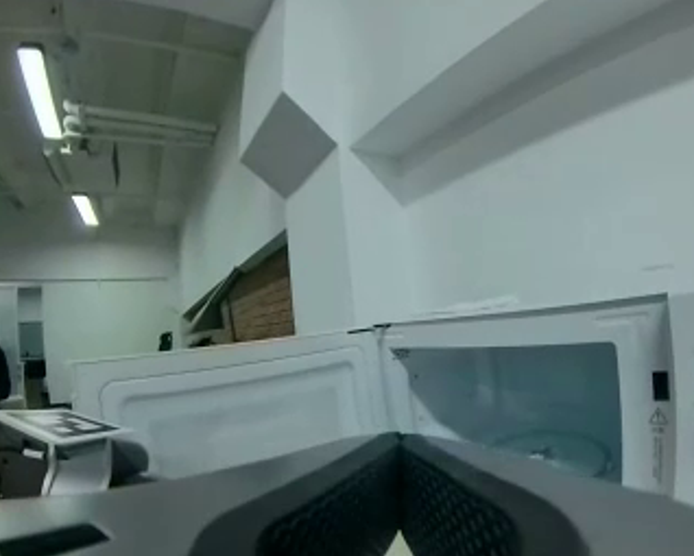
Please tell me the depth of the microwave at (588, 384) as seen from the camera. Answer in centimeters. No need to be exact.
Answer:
~41 cm
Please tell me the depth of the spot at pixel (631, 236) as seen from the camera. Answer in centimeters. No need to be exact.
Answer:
~41 cm
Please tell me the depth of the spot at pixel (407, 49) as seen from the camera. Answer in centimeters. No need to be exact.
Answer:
~64 cm
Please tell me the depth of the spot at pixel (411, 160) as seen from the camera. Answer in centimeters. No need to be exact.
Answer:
~87 cm
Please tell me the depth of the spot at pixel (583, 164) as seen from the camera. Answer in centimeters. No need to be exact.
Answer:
~48 cm
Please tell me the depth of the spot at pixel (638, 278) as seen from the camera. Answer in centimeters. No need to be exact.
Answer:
~41 cm
